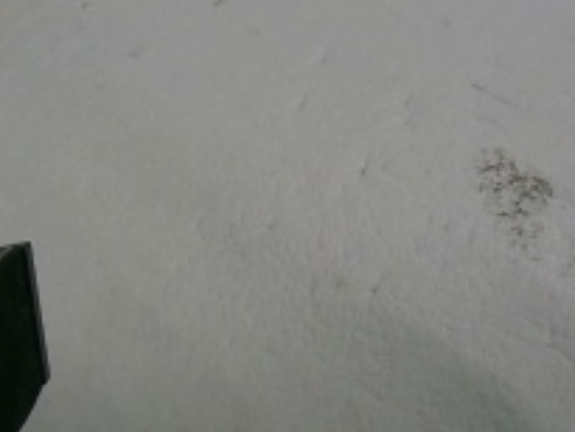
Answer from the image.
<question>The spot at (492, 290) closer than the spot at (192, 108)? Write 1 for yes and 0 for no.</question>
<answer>1</answer>
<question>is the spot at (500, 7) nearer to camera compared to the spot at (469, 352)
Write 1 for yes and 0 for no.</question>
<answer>0</answer>
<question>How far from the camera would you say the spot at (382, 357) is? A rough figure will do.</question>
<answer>13 cm</answer>
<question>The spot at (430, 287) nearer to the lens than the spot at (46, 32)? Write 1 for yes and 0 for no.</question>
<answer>1</answer>
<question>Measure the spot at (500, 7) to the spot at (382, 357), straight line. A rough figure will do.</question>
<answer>12 cm</answer>
